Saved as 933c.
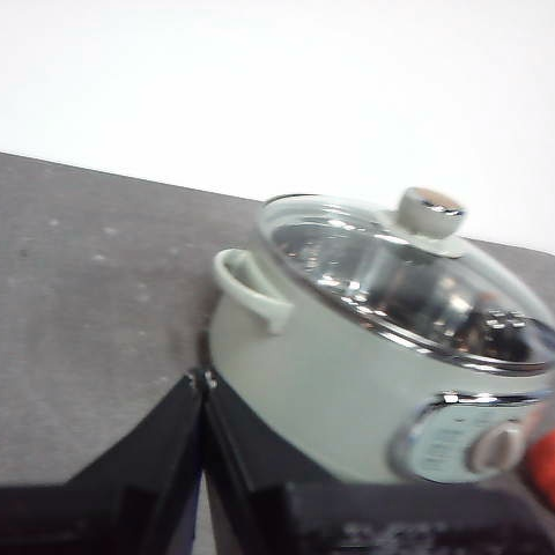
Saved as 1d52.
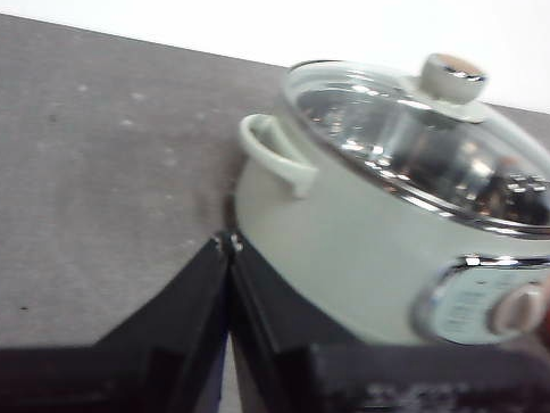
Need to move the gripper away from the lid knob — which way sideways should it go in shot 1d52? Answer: left
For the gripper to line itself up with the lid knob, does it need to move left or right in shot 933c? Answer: right
